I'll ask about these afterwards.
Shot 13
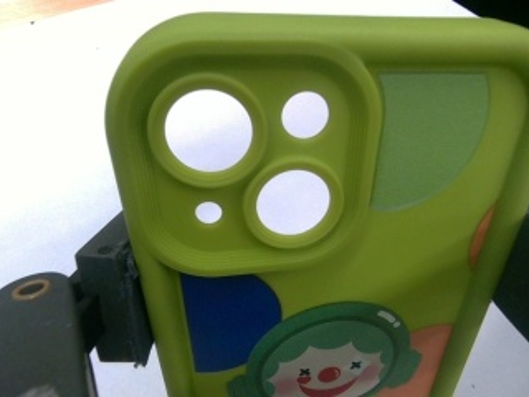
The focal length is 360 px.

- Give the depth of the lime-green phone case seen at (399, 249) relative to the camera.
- roughly 2.7 in
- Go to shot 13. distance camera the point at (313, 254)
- roughly 2.5 in
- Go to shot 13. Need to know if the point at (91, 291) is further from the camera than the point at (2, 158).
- no
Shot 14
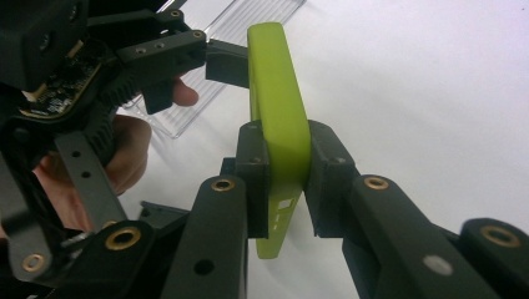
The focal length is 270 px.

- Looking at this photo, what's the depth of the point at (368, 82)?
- roughly 10.5 in
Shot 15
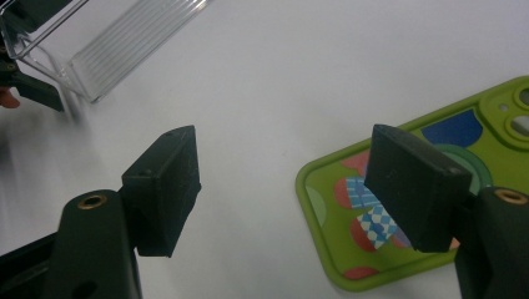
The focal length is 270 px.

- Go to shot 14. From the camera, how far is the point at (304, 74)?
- roughly 11.8 in
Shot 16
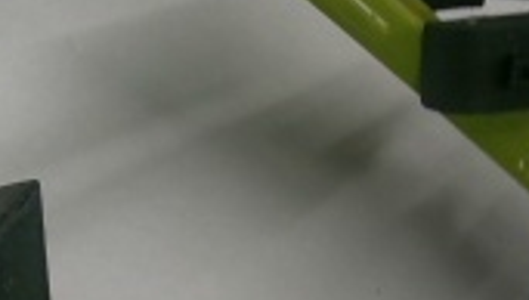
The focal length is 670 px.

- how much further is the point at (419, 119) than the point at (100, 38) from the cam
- roughly 3.2 in
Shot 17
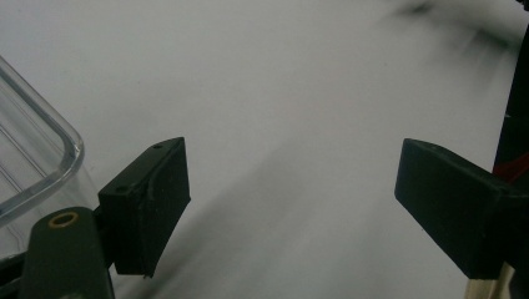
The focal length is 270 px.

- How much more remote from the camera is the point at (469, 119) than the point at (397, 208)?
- roughly 2.7 in
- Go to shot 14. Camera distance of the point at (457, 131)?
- roughly 8.6 in
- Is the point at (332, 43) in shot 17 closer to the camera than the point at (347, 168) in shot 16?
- yes
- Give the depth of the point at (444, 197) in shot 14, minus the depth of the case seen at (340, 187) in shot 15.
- 1.6 in
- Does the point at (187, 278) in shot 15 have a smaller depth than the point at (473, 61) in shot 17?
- yes
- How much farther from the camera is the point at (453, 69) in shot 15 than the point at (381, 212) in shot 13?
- 4.4 in
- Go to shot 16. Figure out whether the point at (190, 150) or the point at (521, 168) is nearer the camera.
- the point at (521, 168)
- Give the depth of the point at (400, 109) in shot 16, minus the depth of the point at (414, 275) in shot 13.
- 9.8 in
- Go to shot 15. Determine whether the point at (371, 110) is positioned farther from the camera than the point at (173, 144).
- yes
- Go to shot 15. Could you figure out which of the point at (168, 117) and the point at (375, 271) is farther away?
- the point at (168, 117)
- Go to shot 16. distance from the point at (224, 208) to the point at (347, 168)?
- roughly 2.6 in
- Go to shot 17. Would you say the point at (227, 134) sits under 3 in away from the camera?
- no
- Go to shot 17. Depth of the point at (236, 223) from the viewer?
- roughly 5.4 in
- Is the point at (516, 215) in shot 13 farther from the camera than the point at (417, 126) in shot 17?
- no
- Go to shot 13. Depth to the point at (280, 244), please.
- roughly 2.5 in
